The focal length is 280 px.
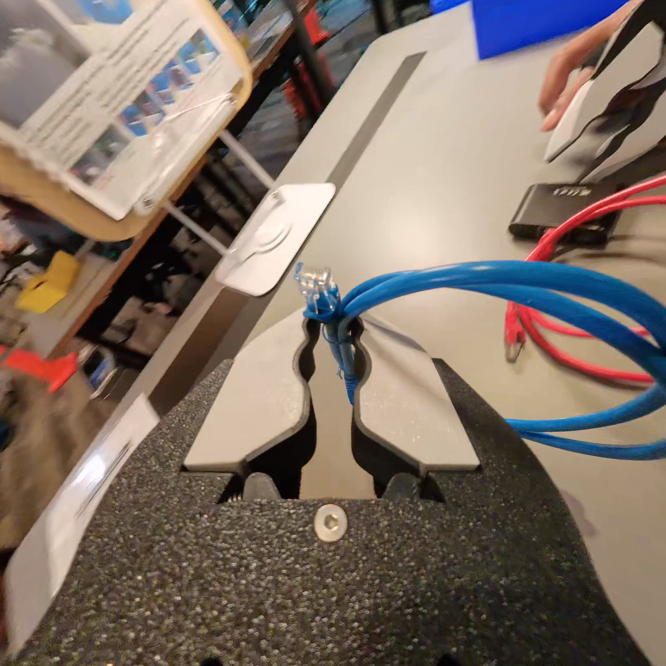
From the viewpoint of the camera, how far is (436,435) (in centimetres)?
6.9

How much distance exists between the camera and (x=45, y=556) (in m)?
0.390

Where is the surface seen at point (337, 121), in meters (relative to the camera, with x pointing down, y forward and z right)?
(-0.428, 0.566, 0.009)

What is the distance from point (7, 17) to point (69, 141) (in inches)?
4.17

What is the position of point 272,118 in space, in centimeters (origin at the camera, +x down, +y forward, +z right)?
(-242.0, 314.7, -67.8)

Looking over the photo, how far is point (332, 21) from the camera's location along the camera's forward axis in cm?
364.3

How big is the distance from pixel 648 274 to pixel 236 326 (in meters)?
0.449

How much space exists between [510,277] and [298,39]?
2447 mm

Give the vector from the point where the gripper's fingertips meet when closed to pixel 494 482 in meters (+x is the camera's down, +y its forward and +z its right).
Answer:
(0.042, -0.084, 0.035)

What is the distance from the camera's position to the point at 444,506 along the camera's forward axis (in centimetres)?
5.2

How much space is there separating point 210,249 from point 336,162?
2150 millimetres

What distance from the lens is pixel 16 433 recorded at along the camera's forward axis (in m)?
2.642

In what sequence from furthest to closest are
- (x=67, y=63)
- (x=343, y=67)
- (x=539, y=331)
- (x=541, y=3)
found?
(x=343, y=67), (x=541, y=3), (x=67, y=63), (x=539, y=331)

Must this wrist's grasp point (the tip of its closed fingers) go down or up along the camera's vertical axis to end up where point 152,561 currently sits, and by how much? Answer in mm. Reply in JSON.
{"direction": "down", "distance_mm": 47}

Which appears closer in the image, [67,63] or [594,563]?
[594,563]

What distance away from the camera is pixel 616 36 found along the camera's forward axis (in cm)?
21.1

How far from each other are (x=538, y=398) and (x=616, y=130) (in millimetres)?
290

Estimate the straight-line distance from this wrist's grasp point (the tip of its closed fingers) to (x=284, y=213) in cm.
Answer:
41.1

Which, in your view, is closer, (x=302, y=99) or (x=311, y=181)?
(x=311, y=181)

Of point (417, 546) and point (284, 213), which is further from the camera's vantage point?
point (284, 213)

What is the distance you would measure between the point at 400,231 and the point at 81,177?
0.393 metres

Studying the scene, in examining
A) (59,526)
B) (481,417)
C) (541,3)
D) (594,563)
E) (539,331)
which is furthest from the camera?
(59,526)

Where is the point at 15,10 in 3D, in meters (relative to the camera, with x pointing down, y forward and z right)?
(-0.324, 0.281, -0.320)

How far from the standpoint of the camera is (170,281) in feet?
7.929

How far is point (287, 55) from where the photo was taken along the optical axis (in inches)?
67.26

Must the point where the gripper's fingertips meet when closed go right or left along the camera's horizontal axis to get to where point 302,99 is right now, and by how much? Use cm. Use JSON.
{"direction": "left", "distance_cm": 23.3}

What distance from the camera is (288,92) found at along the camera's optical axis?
97.63 inches
